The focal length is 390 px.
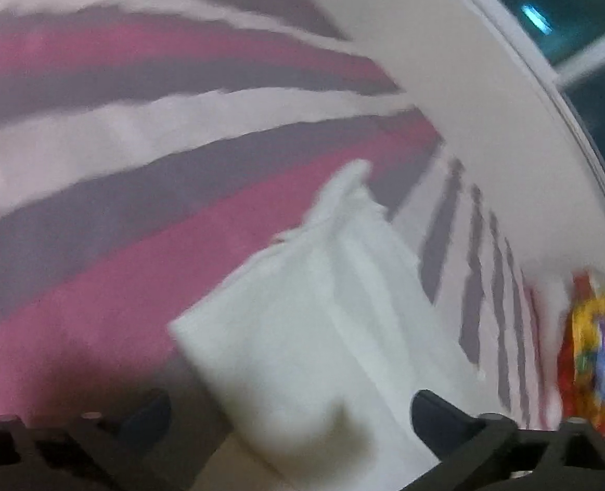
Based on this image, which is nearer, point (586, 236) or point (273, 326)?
point (273, 326)

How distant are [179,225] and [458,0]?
1.21 metres

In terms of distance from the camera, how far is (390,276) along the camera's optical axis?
0.34m

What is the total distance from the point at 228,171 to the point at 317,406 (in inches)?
6.62

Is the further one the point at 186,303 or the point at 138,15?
the point at 138,15

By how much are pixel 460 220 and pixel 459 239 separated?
0.10 metres

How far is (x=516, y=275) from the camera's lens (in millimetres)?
1021

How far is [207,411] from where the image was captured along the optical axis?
154mm

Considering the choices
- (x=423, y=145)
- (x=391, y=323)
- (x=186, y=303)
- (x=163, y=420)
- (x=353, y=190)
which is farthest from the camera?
(x=423, y=145)

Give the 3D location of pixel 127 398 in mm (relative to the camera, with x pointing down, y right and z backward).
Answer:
(58, -69, -132)

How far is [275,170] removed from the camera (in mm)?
316

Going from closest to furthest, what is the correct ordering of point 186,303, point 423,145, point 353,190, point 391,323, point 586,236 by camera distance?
point 186,303 < point 391,323 < point 353,190 < point 423,145 < point 586,236

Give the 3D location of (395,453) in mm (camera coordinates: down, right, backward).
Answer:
(137, 63, -228)

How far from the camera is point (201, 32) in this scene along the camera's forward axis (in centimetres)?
38.0

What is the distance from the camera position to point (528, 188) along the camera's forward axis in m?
1.10

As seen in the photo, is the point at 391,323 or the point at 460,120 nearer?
the point at 391,323

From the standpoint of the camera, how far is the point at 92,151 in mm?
190

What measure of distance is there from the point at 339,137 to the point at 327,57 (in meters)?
0.35

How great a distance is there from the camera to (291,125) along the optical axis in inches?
15.37

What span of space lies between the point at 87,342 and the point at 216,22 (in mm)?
439

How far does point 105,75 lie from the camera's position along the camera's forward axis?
0.763ft

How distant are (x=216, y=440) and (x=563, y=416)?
774 millimetres

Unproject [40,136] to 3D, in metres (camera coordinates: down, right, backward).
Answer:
(-0.063, -0.137, -0.168)
